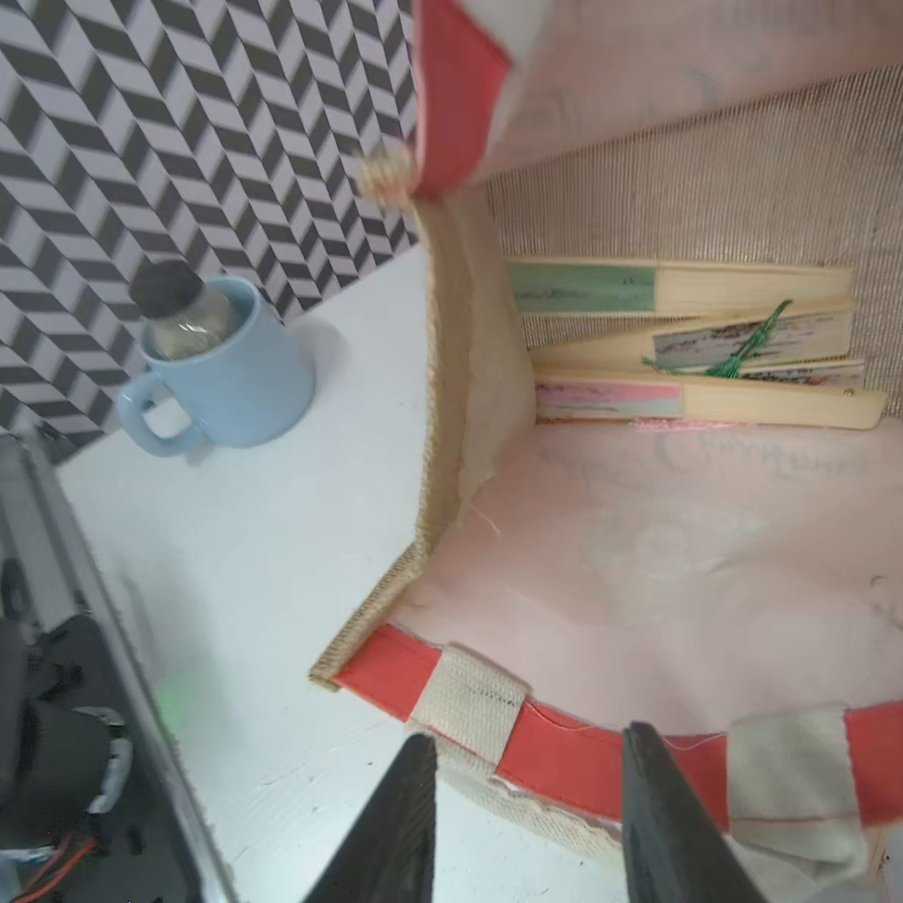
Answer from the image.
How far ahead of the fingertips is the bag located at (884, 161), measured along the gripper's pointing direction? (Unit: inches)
7.5 in
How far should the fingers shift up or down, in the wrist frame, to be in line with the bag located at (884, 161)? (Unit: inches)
up by 3.9 in
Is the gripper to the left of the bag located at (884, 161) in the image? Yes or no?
yes
